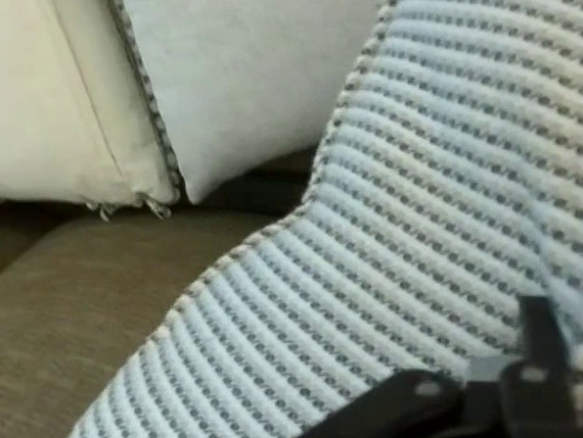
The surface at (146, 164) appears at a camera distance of 73.1 centimeters.
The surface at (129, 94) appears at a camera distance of 71.3 centimeters.
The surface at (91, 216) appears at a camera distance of 82.2 centimeters.
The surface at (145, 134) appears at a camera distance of 72.3 centimeters.
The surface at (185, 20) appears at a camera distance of 62.8 centimeters.
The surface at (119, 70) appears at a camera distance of 70.8 centimeters.
